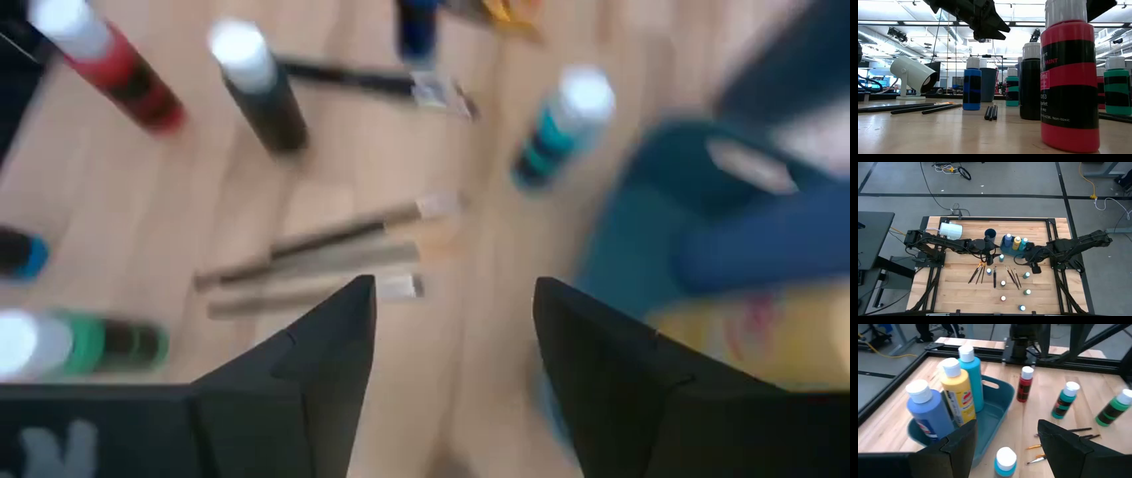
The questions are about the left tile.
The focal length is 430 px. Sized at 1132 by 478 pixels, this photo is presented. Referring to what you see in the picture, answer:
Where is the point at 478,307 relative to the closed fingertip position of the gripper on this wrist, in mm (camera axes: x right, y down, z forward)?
(27, 24, 175)

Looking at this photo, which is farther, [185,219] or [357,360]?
[185,219]

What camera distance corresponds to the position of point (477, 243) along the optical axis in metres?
0.295

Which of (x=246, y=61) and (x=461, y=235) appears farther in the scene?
(x=461, y=235)

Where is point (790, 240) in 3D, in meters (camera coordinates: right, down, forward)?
(0.181, -0.001, 0.210)

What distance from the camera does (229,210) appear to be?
0.960ft

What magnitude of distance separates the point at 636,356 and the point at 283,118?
0.249 metres

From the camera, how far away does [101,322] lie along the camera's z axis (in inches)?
8.51

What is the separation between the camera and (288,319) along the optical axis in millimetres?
277

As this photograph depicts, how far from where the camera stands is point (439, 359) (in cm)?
27.5

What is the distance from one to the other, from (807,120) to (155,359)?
1.455 ft

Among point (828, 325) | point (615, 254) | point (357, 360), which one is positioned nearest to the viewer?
point (357, 360)

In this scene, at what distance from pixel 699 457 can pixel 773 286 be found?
240mm

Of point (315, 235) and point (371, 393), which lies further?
point (315, 235)

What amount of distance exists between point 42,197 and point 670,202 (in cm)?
43.4

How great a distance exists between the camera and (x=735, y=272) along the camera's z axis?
0.817 ft

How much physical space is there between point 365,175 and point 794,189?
25.3cm

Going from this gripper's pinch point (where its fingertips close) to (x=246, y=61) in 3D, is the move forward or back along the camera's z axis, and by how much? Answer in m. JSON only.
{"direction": "forward", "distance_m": 0.105}

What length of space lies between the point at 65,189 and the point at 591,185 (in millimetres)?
366

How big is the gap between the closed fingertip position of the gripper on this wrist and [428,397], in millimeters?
179

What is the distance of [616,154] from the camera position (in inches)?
12.45

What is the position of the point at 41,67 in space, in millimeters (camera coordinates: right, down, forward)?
(-270, -125, 305)

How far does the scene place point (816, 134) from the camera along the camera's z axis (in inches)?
12.99

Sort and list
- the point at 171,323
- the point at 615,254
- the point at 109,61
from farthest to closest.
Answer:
the point at 615,254 > the point at 171,323 > the point at 109,61

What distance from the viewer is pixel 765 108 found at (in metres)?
0.291

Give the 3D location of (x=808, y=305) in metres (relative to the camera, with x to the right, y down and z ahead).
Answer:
(0.151, 0.024, 0.167)

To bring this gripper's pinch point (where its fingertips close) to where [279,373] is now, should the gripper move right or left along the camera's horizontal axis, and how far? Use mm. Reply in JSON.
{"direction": "left", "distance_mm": 31}
